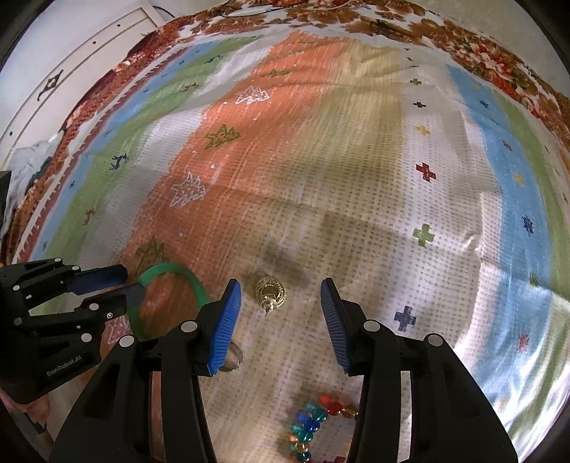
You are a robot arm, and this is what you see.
The cloth at (356, 178) has a depth from the camera of 15.3 centimeters.
Looking through the camera, the spot at pixel (231, 183) is about 17.1 centimeters away.
The depth of the spot at pixel (451, 178) is 14.1 centimeters.
Measured from the camera, the closer of the spot at pixel (202, 77) and the spot at pixel (291, 411) is the spot at pixel (291, 411).
Looking at the spot at pixel (176, 89) and the spot at pixel (237, 105), the one further back is the spot at pixel (176, 89).
The distance from the camera to the spot at pixel (275, 183) comes out to 16.3 centimeters.
The distance separating the spot at pixel (237, 105) and the cloth at (356, 178) is roughly 16.2 centimeters.
